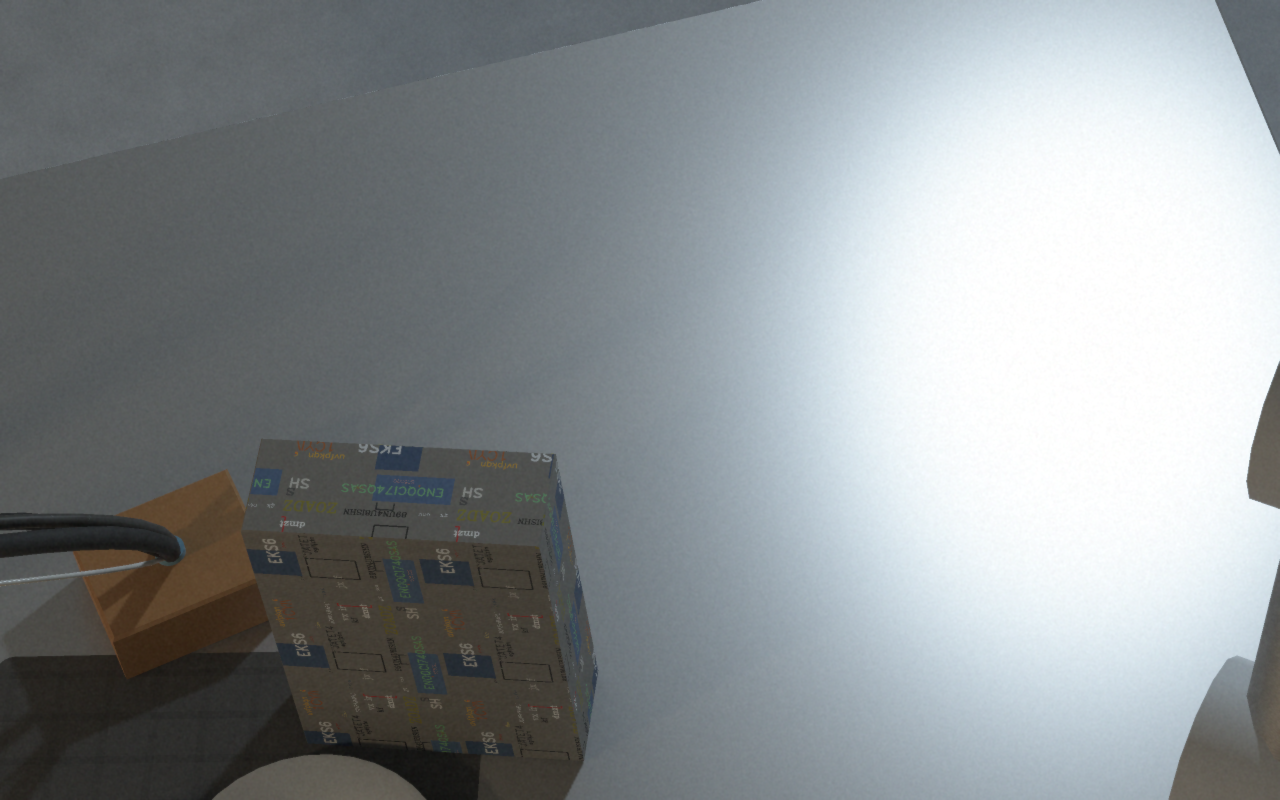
The 3D distance between the surface at [357, 645] and the box at [424, 597] comes to 0.07 meters.
The distance of the surface at [1258, 210] from the surface at [505, 657] is about 0.60 meters.
Straight-line distance, the surface at [431, 594] to the surface at [322, 159]: 0.50 meters.
The straight-line distance between the surface at [199, 639] and the surface at [54, 345] is 0.26 meters.
Looking at the box at [424, 597] and the surface at [322, 159], what sits nearer the lens is the box at [424, 597].
